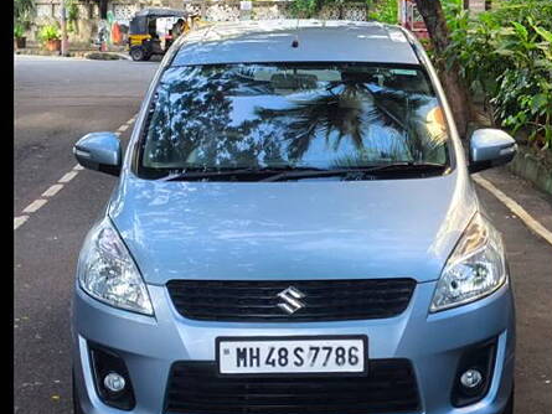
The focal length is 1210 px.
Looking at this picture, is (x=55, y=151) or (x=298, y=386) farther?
(x=55, y=151)

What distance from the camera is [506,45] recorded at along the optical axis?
1446 centimetres

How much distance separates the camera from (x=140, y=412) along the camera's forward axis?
166 inches

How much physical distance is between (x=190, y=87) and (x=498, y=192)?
674cm

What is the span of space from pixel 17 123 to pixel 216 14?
37.5 m

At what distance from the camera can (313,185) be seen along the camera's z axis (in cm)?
486

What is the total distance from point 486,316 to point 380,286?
419 millimetres

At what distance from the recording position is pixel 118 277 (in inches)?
172

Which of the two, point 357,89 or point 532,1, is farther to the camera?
point 532,1

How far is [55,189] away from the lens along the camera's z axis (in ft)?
40.7

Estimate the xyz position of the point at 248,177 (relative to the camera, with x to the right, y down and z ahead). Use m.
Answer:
(-0.11, -0.12, 4.96)

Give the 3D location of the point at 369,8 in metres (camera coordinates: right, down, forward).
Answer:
(3.94, -8.42, 51.18)

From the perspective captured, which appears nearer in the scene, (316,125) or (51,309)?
(316,125)

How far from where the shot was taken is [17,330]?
6.81 m

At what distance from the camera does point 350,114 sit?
17.8 ft

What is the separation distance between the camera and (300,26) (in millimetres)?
6312

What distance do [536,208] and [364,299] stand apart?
7.04m

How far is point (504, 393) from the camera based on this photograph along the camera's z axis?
4.36 metres

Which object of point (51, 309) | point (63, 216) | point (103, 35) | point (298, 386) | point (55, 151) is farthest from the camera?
point (103, 35)

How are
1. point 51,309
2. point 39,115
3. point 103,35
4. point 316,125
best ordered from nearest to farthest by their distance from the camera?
point 316,125 < point 51,309 < point 39,115 < point 103,35

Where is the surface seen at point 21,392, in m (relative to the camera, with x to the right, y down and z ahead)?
(-1.19, 0.87, 5.64)

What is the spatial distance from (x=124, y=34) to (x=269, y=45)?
49.5 m

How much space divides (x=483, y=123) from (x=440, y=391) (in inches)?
510
